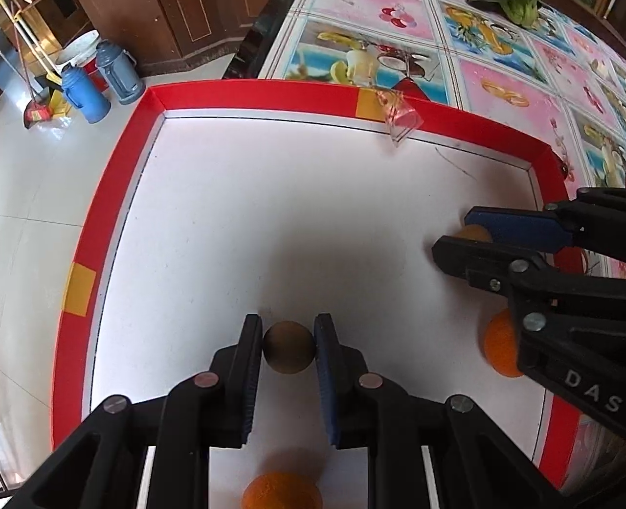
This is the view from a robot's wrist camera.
From the camera's point of view, which is nearer: the spot at pixel column 359, row 472 or the red-rimmed tray seen at column 108, row 200? Answer: spot at pixel column 359, row 472
From the camera's point of view, which is nearer: the spot at pixel column 217, row 21 or the spot at pixel column 149, row 107? Answer: spot at pixel column 149, row 107
From the camera's point of view, which is nearer: the spot at pixel column 52, row 216 or the spot at pixel column 426, row 375? Answer: spot at pixel column 426, row 375
Distance of the spot at pixel column 149, row 107 relative to the spot at pixel column 52, row 216, in cm? Digits only. Answer: 135.5
Tell me how far into the scene the spot at pixel column 361, row 266 sits, measured from the camera. In cm, please. Digits only. Answer: 14.1
Measure the straight-line distance from the red-rimmed tray seen at column 108, row 200 to the spot at pixel column 217, row 21. In cm, please. Digits only. Answer: 145.6
what's the real distance the spot at pixel column 426, row 375 to the spot at pixel column 359, row 472
In cm, please. Digits only. Answer: 5.5
